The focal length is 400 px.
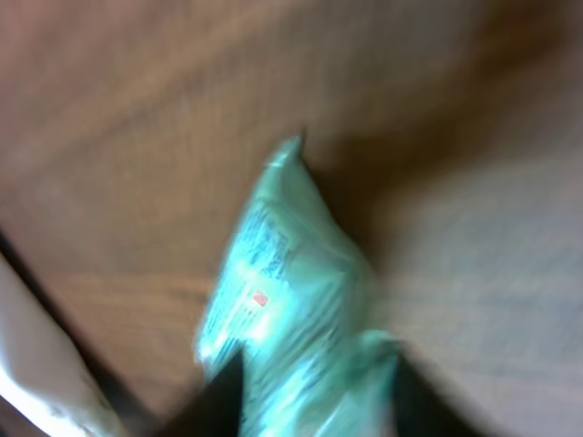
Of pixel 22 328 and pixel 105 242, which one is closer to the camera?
pixel 105 242

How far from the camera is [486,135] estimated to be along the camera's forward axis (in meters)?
0.098

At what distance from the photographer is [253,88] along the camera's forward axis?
12.0 cm

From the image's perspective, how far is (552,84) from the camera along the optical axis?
0.087 m

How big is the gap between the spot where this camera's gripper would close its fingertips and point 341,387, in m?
0.010

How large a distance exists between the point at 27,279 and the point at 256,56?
0.684 feet

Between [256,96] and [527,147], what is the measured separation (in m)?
0.077

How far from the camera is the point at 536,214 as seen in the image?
102 millimetres

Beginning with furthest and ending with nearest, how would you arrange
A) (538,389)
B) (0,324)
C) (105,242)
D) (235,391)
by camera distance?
(0,324)
(105,242)
(538,389)
(235,391)

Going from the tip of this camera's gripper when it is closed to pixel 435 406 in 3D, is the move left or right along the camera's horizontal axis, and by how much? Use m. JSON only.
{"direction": "right", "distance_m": 0.017}

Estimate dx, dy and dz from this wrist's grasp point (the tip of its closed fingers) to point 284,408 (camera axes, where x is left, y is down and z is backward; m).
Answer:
(0.007, 0.015, -0.008)

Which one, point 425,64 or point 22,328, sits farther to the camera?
point 22,328

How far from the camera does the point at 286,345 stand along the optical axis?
10.4 centimetres

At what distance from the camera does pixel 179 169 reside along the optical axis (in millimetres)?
149

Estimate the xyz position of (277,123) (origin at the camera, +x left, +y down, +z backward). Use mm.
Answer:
(4, -30, -122)

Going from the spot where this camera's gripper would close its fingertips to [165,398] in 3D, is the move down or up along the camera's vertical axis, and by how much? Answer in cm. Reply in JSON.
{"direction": "down", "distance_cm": 7.4}

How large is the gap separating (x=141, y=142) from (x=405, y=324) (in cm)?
11.7

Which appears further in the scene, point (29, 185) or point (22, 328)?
point (22, 328)

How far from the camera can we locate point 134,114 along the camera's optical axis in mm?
145

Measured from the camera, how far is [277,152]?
12.7cm

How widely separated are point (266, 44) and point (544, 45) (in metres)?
0.071

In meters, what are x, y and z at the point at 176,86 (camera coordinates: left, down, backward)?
(0.038, -0.043, -0.132)

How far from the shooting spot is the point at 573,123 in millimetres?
89

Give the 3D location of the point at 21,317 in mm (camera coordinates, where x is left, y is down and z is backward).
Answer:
(148, 54, -224)

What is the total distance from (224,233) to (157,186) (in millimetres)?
32

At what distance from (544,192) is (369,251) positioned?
54 mm

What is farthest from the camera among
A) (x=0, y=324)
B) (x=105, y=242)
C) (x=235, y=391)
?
(x=0, y=324)
